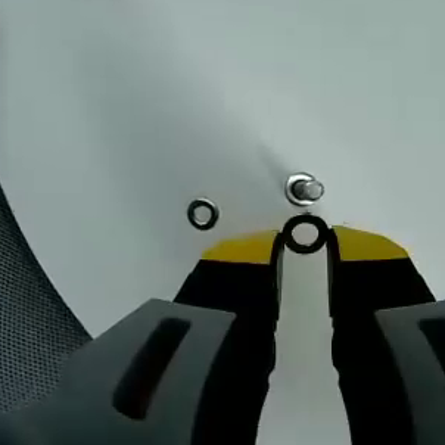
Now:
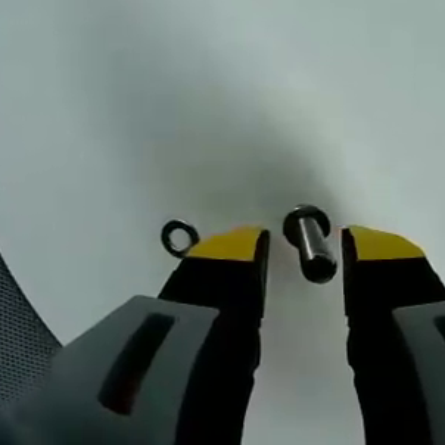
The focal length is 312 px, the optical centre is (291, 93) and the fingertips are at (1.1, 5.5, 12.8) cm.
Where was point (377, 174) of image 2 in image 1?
[350, 181]
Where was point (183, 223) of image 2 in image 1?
[206, 202]
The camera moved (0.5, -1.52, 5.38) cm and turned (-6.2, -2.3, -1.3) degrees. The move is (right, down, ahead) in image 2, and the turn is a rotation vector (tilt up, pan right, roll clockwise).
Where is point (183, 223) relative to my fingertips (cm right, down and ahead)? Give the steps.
Match in image 1: (206, 202)
Lens distortion: too large to triangulate
Estimated depth ≈ 13.1 cm
Right of the camera ≈ -5.1 cm
Down from the camera ≈ 6.1 cm
From the fingertips = (right, down, depth) − fingertips = (-5.1, 6.1, 13.1) − (1.1, 5.5, 12.8) = (-6.2, 0.6, 0.3) cm
Would closing now pinch that exact spot? no
